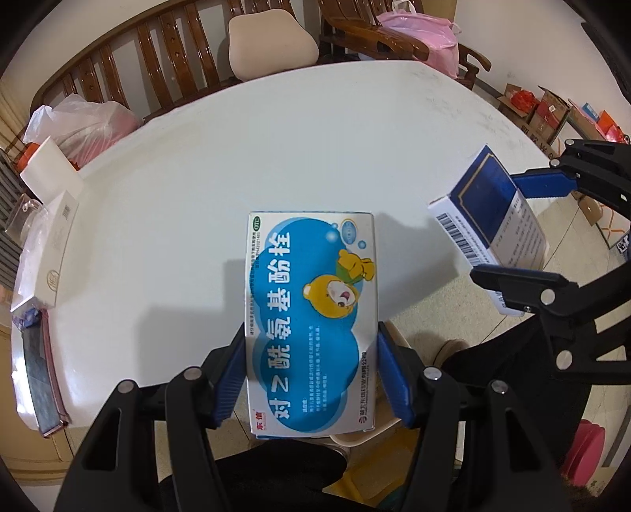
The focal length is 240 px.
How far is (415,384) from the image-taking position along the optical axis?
0.07m

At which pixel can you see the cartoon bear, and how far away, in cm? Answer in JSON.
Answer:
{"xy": [329, 297], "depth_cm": 10.1}

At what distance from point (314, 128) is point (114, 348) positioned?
0.32 metres

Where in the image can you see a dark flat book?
(40, 373)

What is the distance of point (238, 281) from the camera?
183mm

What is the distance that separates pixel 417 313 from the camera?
2.220ft

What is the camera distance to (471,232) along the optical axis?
0.10m

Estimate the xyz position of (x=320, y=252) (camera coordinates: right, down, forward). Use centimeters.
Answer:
(0.3, -0.6, 10.1)

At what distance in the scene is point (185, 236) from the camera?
0.20 m

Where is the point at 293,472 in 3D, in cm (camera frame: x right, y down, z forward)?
(-3.3, 37.2, 31.6)

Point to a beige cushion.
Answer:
(272, 47)

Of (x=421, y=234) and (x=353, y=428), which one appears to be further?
(x=421, y=234)

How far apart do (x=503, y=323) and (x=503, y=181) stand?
82.2 centimetres

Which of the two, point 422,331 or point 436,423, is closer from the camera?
point 436,423

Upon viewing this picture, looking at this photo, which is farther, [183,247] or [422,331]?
[422,331]

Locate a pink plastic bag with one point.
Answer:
(417,28)

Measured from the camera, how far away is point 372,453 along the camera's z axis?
18.62 inches

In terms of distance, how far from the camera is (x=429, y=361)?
2.010 ft

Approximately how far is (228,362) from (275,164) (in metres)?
0.21

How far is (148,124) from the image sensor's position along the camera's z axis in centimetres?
32.5

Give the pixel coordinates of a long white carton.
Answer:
[55, 252]

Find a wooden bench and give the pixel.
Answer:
[179, 60]

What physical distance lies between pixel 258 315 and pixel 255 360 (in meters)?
0.02
